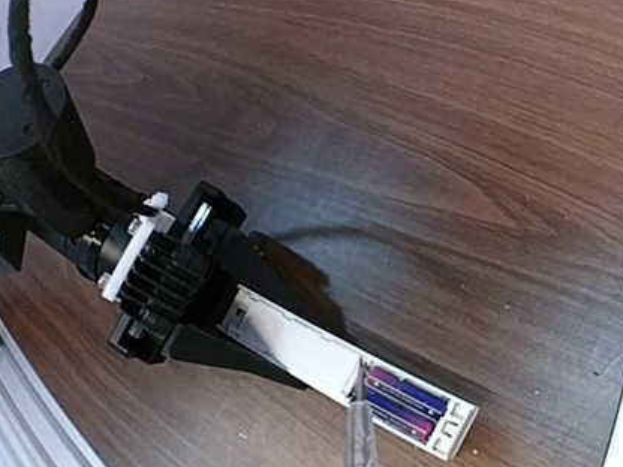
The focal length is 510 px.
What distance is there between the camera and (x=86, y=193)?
24.8cm

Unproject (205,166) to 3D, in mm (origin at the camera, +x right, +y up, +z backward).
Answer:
(-79, 49, -373)

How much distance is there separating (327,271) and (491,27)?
0.198 m

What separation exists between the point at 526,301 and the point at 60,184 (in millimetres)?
242

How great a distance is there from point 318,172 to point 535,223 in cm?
14.0

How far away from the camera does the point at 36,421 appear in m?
0.366

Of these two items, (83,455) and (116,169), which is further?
(116,169)

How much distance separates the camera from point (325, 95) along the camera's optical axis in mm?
348

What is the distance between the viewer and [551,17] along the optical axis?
0.294 meters

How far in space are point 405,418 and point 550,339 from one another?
0.083 meters

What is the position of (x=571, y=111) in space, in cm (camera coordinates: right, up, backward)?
(15.2, 7.3, -26.6)

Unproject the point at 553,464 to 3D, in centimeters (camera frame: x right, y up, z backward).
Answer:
(11.4, -11.2, -20.7)

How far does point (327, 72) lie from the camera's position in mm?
355

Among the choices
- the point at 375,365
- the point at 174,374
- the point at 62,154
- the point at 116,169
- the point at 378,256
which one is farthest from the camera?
the point at 116,169

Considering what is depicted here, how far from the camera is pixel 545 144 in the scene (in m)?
0.266

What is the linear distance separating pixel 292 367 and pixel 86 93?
1.312 ft

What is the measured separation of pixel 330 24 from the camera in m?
0.374

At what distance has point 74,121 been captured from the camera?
0.732 feet

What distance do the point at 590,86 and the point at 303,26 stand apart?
22.6cm

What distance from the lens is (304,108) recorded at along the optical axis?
1.154 ft

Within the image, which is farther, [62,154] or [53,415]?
[53,415]

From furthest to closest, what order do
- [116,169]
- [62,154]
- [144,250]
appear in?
[116,169], [62,154], [144,250]

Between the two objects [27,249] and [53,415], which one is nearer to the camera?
[53,415]
